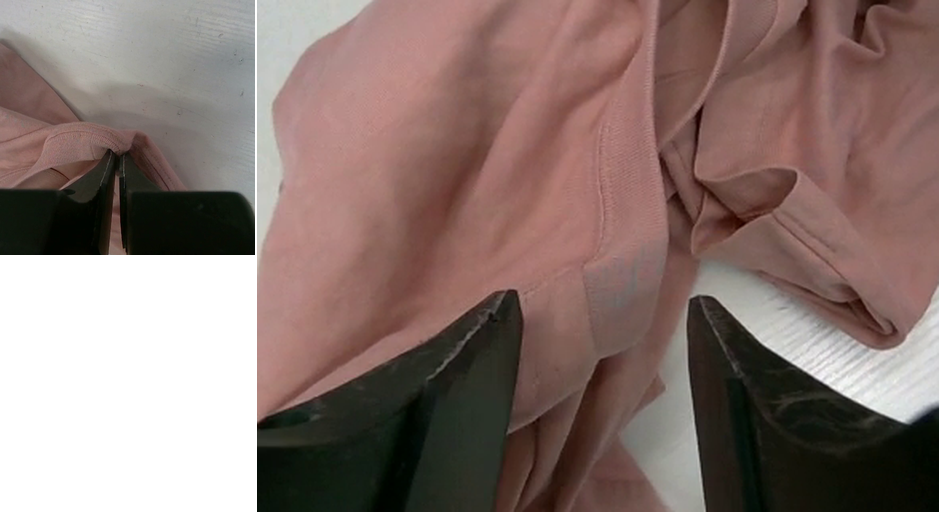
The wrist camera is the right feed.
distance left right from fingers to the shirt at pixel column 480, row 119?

left: 41 mm

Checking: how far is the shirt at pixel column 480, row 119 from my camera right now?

200 mm

